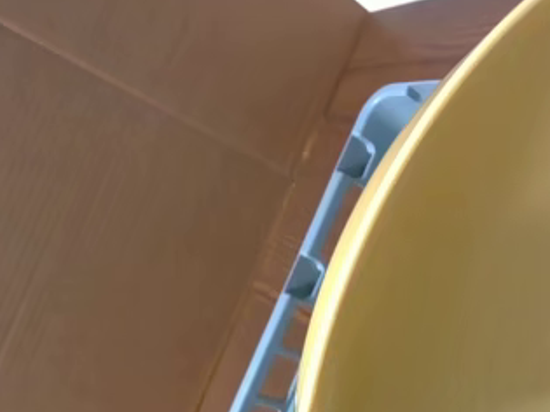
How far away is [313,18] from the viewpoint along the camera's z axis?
0.639m

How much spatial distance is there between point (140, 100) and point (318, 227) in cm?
24.8

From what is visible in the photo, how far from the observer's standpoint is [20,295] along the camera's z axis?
523 millimetres

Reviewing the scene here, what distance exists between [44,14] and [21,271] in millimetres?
229

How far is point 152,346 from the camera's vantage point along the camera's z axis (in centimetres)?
59.2

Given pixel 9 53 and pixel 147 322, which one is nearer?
pixel 9 53

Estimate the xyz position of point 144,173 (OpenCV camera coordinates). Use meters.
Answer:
(-0.129, -0.031, 0.567)

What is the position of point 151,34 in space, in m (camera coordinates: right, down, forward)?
(-0.118, -0.163, 0.555)

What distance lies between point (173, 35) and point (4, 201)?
0.730 ft

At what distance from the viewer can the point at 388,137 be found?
43.4cm

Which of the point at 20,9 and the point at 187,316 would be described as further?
the point at 187,316

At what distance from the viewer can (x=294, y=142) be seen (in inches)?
25.44

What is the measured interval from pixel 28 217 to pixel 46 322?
102 millimetres

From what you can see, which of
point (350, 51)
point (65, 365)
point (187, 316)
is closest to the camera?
point (65, 365)

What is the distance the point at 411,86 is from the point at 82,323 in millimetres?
380

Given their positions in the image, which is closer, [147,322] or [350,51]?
[147,322]

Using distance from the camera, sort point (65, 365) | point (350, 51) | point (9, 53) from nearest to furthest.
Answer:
1. point (9, 53)
2. point (65, 365)
3. point (350, 51)

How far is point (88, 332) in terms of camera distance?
558 millimetres

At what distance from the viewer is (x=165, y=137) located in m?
0.573

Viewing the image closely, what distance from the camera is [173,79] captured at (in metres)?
0.570

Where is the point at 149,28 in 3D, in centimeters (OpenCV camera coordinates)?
(-11.9, -16.8, 55.4)

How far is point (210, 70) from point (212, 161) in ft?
0.300

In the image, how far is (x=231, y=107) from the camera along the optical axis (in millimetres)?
604
